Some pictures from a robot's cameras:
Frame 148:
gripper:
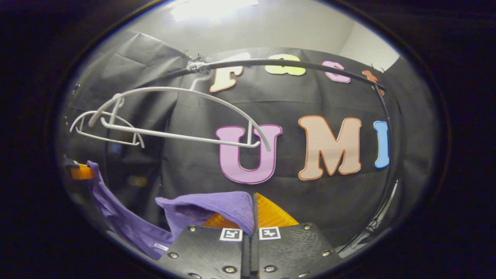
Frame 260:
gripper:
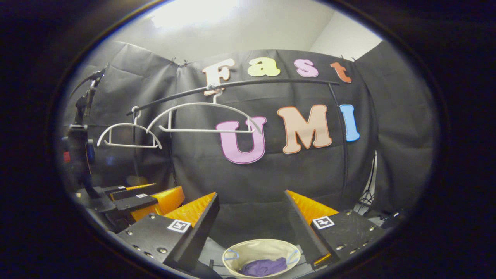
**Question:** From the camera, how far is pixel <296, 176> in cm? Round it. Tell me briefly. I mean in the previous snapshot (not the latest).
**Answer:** Close to 47 cm.

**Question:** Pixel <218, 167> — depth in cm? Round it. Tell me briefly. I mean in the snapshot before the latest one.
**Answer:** About 55 cm from the camera.

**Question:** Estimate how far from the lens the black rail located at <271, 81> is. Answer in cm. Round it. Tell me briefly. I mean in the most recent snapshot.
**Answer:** Roughly 39 cm.

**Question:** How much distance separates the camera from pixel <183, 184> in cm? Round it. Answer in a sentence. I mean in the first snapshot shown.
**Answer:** It's roughly 52 cm from the lens.

